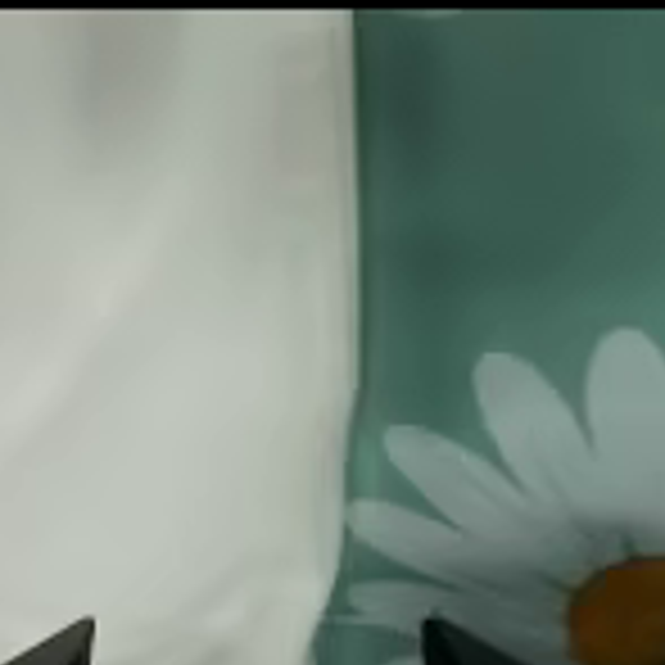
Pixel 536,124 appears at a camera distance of 16.3 cm.
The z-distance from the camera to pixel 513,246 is 17.5 cm.
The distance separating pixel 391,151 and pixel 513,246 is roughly 2.5 cm.
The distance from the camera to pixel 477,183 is 17.1 cm.
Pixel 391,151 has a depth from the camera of 17.3 cm.
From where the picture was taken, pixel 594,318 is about 17.7 cm away.
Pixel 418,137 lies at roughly 17.0 cm from the camera.
